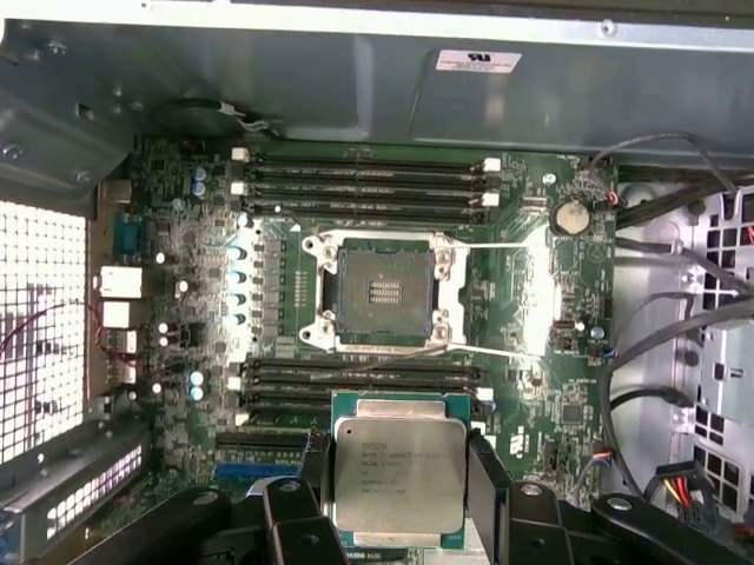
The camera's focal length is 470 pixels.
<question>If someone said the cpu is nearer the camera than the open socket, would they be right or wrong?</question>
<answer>right</answer>
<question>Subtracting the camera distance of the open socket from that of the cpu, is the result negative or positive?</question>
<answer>negative</answer>
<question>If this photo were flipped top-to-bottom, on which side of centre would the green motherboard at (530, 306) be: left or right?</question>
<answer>right</answer>
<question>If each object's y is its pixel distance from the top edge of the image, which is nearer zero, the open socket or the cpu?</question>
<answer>the open socket</answer>
